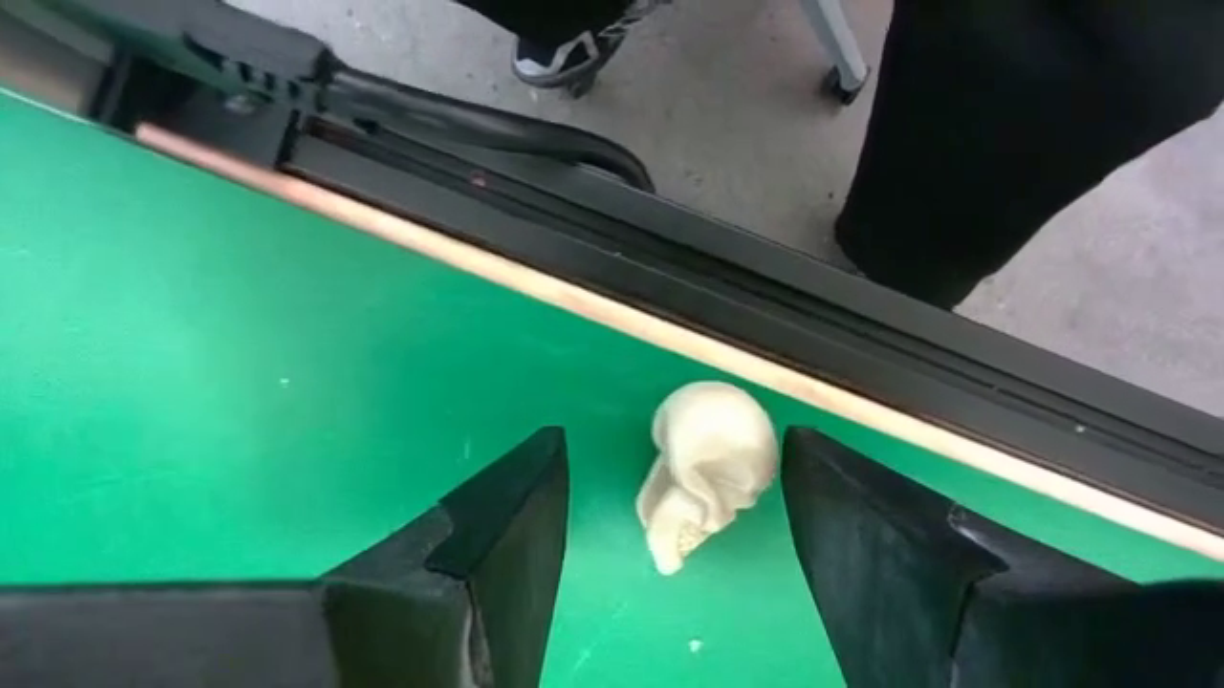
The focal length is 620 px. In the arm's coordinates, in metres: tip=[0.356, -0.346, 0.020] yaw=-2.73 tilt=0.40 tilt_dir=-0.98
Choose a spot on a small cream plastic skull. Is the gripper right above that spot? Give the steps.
Small cream plastic skull: at (712, 461)
Going straight down, the gripper lands at: (675, 457)
Offset right in the picture ≈ 0.006 m
Offset up in the picture ≈ 0.001 m
Picture right, in the arm's axes = (cos(yaw), sin(yaw)) = (cos(-2.73), sin(-2.73)) = (-0.916, -0.400)
Picture up, in the arm's axes = (-sin(yaw), cos(yaw)) = (0.400, -0.916)
Move = offset right * picture right + offset up * picture up = 0.006 * (-0.916, -0.400) + 0.001 * (0.400, -0.916) = (-0.005, -0.003) m
New position = tip + move = (0.356, -0.346) + (-0.005, -0.003) = (0.351, -0.349) m
Distance to move = sqrt((-0.005)^2 + (-0.003)^2) = 0.006 m
Lined up (within 0.02 m)? 0.006 < 0.02, so yes
